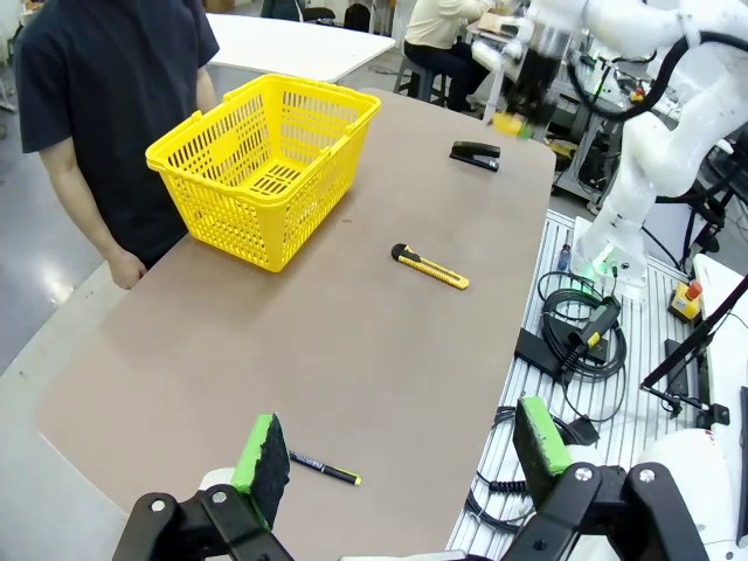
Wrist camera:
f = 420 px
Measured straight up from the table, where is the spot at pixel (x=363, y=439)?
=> about 0.0 cm
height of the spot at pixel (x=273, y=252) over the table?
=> about 6.7 cm
